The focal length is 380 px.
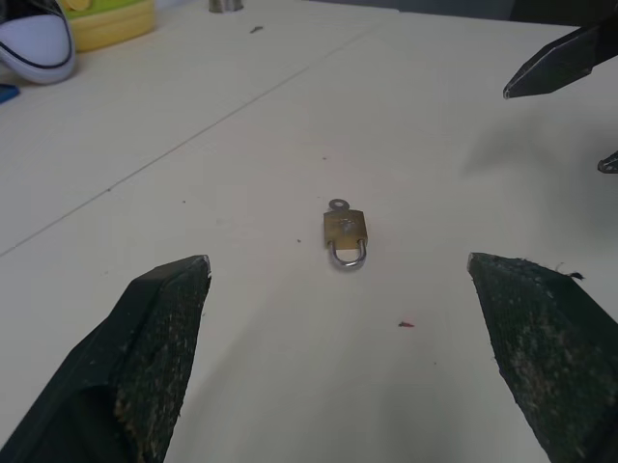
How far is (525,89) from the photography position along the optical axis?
20.9 cm

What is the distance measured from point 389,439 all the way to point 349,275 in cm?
7.9

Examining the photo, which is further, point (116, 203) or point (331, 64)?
point (331, 64)

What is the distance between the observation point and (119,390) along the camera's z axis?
0.185 ft

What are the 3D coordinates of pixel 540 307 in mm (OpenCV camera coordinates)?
(44, 14, 72)

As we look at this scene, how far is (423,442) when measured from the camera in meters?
0.126

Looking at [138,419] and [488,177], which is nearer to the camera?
[138,419]

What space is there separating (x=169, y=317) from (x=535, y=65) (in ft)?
0.725

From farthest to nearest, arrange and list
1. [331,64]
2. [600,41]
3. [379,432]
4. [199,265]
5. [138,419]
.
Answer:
[331,64]
[600,41]
[379,432]
[199,265]
[138,419]

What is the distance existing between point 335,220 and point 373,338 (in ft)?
0.238

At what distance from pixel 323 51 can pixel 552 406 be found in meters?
0.439

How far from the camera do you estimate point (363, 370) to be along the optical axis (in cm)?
15.3

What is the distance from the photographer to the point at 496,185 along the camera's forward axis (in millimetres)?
236

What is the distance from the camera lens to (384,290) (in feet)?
0.603

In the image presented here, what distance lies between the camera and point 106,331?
0.206 feet

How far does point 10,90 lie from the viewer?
390mm

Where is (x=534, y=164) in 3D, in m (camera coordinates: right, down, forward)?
(0.147, -0.046, 0.248)

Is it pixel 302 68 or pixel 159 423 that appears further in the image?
pixel 302 68

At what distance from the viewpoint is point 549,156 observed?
25.2 cm

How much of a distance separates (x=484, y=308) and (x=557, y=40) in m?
0.177

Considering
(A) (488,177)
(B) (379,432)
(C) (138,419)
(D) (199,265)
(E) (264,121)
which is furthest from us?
(E) (264,121)

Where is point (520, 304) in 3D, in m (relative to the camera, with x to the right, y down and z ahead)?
(0.044, 0.015, 0.078)

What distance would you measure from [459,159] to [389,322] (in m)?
0.144
